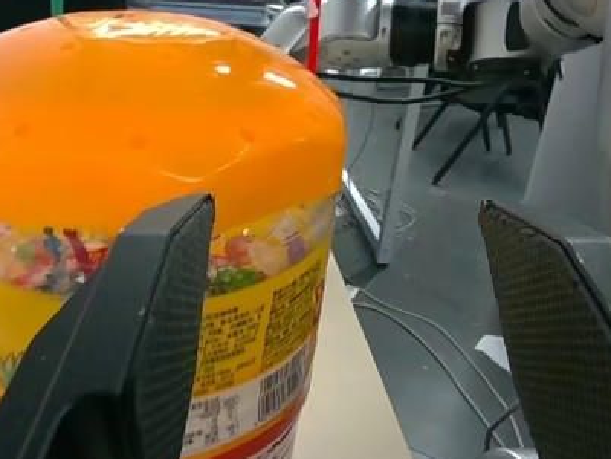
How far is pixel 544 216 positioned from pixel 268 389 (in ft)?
0.450

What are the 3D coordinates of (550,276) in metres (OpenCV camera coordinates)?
(0.031, 0.006, 0.078)

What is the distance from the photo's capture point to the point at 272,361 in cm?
20.0

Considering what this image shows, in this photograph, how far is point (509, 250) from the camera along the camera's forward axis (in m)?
0.093

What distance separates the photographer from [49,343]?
6.6 centimetres

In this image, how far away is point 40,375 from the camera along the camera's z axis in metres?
0.063

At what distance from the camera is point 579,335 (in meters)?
0.071

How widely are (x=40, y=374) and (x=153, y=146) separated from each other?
94 mm

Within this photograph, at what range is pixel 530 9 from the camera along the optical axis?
0.417 m

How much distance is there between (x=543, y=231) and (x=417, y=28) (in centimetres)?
42.6

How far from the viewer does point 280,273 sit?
7.14 inches

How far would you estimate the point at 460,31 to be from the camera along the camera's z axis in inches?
18.29

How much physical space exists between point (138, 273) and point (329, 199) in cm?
12.1

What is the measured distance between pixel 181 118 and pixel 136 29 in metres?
0.051

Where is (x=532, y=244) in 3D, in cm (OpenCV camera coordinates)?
(3.1, 0.2, 8.4)

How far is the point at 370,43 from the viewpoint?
0.480 metres

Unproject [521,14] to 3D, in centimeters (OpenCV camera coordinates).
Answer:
(15.8, -15.7, 43.0)

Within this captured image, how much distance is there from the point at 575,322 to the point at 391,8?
1.458 feet
